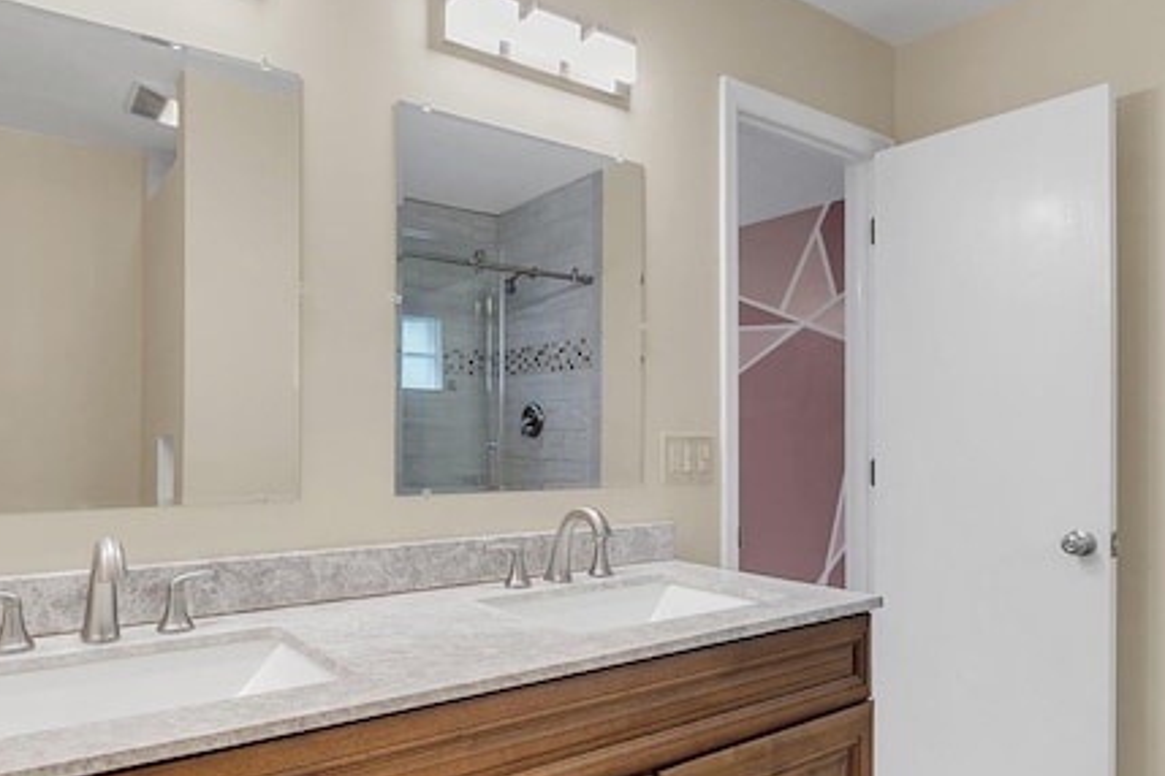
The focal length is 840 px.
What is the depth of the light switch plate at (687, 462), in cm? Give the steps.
Opposite edges: (663, 458), (717, 458)
Physical size: about 13.3 cm
Size in the image = 717 - 663 = 54 px
Distance from the camera = focal length * physical size / size in the image = 840 * 13.3 / 54 = 206.9 cm
